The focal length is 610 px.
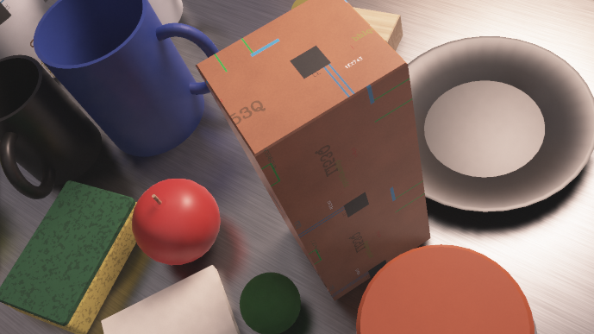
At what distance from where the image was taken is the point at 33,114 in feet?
1.507

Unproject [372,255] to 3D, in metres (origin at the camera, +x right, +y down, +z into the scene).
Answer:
(0.049, 0.056, 0.390)

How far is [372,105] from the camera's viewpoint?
0.275 meters

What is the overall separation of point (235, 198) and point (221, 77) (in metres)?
0.199

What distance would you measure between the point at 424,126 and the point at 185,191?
18.4 cm

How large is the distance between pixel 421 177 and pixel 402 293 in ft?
0.364

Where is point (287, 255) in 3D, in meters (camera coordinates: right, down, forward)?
(-0.007, 0.063, 0.439)

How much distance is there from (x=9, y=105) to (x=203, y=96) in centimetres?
15.8

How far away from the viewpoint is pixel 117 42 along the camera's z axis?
20.34 inches

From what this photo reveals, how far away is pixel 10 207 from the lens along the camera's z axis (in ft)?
1.716

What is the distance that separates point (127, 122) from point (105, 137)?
7.3 cm

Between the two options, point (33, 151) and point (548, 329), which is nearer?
point (548, 329)

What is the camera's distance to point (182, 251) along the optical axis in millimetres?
419

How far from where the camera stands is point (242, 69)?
0.287 m

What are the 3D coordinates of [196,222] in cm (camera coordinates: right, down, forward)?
(-6.7, 3.7, 41.7)

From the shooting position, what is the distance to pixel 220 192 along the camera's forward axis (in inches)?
18.91

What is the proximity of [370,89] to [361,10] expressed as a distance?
26.4 cm

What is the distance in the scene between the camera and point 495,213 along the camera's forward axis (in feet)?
1.368

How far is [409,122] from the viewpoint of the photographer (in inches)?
11.84
